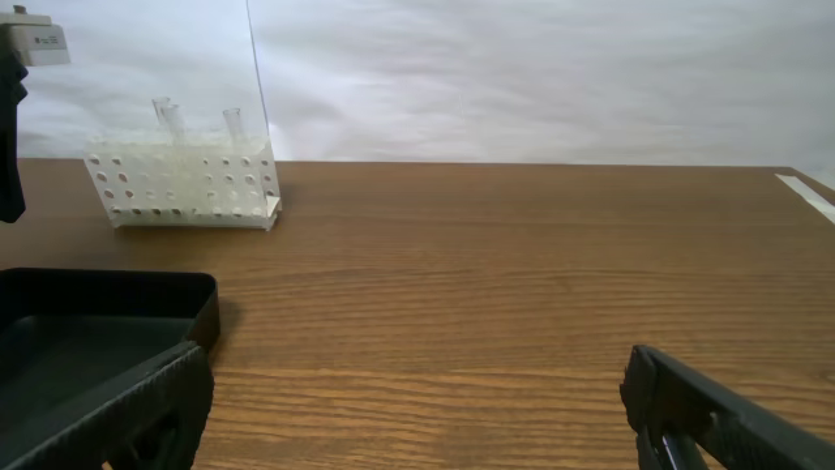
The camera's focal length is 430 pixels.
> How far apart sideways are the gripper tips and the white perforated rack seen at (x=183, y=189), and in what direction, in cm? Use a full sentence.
To be in line with the white perforated rack seen at (x=183, y=189), the fingertips should slide 26.8 cm to the left.
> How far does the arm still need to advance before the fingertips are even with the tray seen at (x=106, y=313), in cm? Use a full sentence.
In the gripper's forward direction, the gap from the tips to the tray seen at (x=106, y=313) measures 16.6 cm.
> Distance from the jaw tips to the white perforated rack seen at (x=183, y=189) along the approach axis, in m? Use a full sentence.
The fingertips would draw even with the white perforated rack seen at (x=183, y=189) after a forward move of 0.317 m.
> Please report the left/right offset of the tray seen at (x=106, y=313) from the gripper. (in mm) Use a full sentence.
With respect to the gripper tips, the lateral displacement of the tray seen at (x=106, y=313) is 263 mm to the left.
